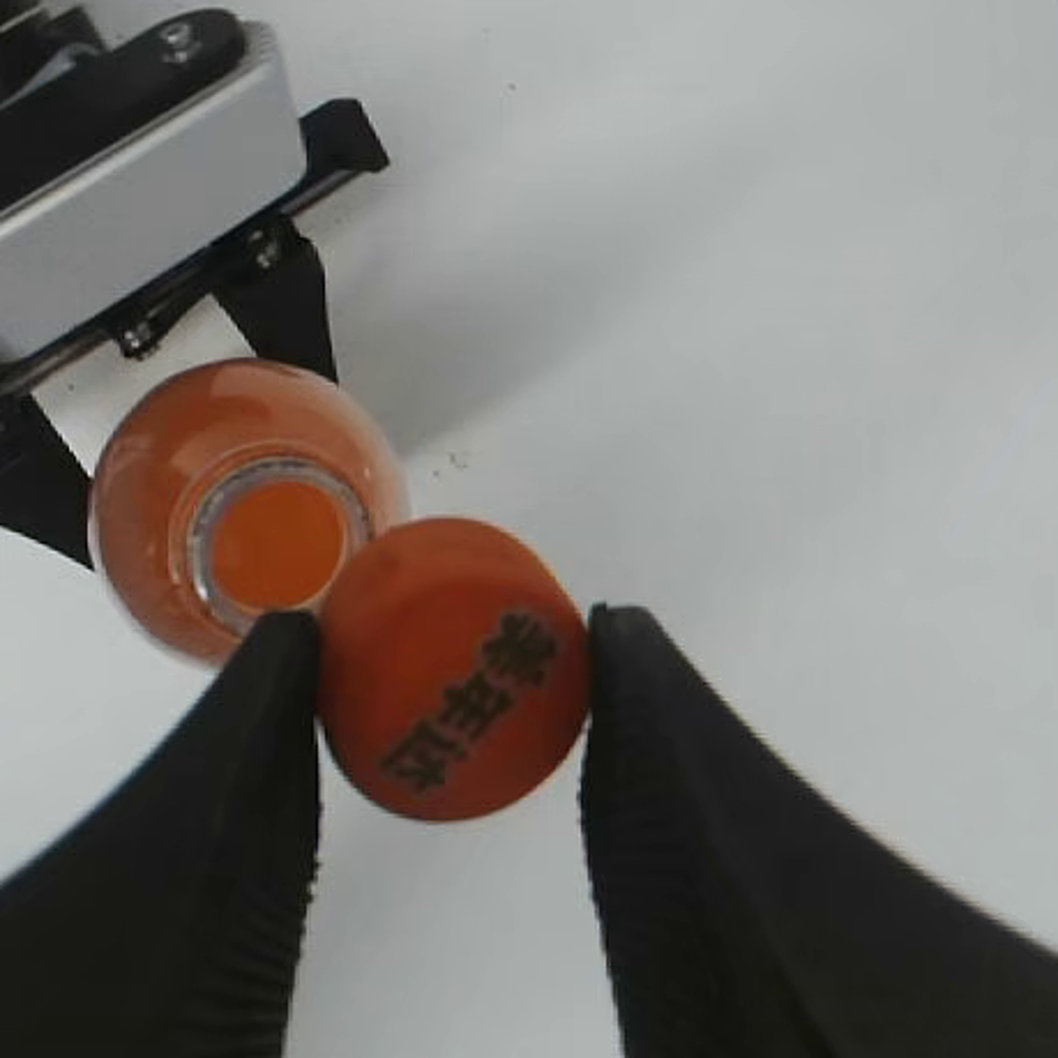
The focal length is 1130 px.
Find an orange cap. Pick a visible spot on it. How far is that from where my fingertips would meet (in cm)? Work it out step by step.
Where the fingertips would meet: pixel (457, 700), depth ≈ 12.1 cm
Orange cap: pixel (455, 690), depth ≈ 11.3 cm
Ahead = object depth − fingertip depth = 11.3 − 12.1 = -0.8 cm
Right of the fingertips ≈ 0.0 cm
Down from the fingertips ≈ -0.3 cm
Total distance = √(ahead² + right² + down²) = √((-0.8)² + 0.0² + (-0.3)²) = 0.9 cm
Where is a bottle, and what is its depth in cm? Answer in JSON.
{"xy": [257, 529], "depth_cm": 16.8}
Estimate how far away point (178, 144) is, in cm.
18.7
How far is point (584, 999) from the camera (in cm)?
42.3
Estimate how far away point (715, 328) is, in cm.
42.8
